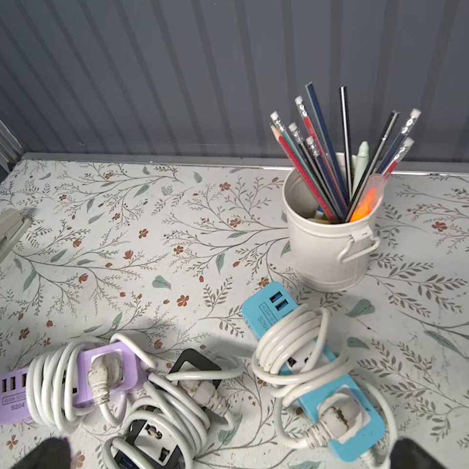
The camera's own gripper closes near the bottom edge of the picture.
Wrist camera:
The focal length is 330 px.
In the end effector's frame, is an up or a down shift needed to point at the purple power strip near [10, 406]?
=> It's down.
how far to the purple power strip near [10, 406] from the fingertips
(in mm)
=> It measures 348 millimetres.
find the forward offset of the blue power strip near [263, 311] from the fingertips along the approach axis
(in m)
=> Close to 0.208 metres.
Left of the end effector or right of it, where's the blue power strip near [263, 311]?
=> From what I can see, right.
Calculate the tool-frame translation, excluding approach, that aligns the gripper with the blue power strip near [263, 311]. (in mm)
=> Shift 29 millimetres right and 88 millimetres down.
